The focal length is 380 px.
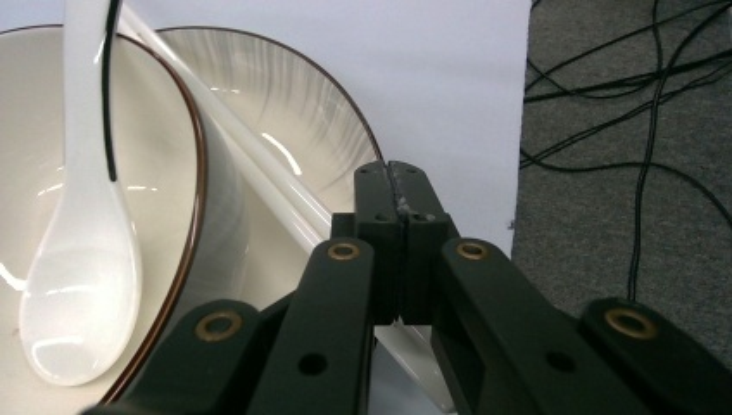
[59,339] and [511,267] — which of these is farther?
[59,339]

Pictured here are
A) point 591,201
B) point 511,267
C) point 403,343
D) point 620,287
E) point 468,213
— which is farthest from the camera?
point 591,201

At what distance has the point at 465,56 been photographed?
173mm

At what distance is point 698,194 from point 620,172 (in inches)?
6.11

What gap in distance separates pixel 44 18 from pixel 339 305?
0.27m

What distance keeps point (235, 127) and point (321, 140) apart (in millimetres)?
37

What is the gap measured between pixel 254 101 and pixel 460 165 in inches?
3.60

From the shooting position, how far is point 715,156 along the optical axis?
0.81m

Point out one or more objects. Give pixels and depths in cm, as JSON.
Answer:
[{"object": "bowl", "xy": [26, 130], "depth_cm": 12.1}, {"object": "stick", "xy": [259, 173], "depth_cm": 14.5}]

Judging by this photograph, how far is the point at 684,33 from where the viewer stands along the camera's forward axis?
92.2 centimetres

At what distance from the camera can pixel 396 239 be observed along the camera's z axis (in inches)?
3.27

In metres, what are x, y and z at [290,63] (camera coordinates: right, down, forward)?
(-0.030, -0.057, 0.149)

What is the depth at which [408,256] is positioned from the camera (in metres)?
0.08

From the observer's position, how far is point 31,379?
0.395 ft

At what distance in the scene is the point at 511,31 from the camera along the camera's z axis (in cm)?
17.5

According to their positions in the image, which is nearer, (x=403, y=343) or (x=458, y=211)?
(x=403, y=343)

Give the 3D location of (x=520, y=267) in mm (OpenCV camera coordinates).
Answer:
(325, 126, 784)

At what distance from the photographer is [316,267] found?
2.79 inches
